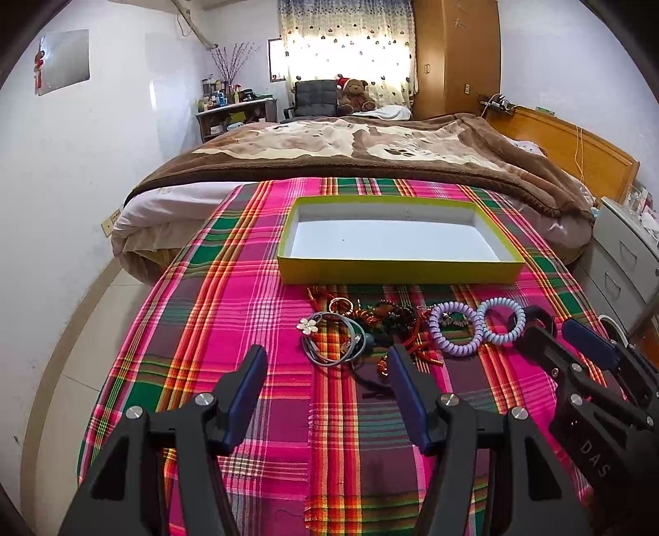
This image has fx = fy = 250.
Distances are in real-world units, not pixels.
Q1. Quick check: how far is pixel (324, 83) from pixel (258, 238)?
A1. About 248.0 cm.

Q2. For my depth test, please say which of pixel (301, 367) and pixel (230, 309) is the farther object.
A2. Pixel (230, 309).

Q3. Please give distance of pixel (230, 309) from pixel (225, 466).
A3. About 14.7 cm.

Q4. Which one is more distant from the lens: pixel (223, 104) or pixel (258, 238)?
A4. Pixel (223, 104).

Q5. Estimate how far from the lens pixel (152, 234) is.
A5. About 60.0 cm.

Q6. Camera-to-pixel (225, 466) range?
A6. About 12.8 cm.

Q7. Given 100 cm, is pixel (324, 83) nearer the camera than that? Answer yes or no.
A7. No.

Q8. How far does pixel (152, 234) sit from pixel (223, 104)?
A8. About 212.9 cm.

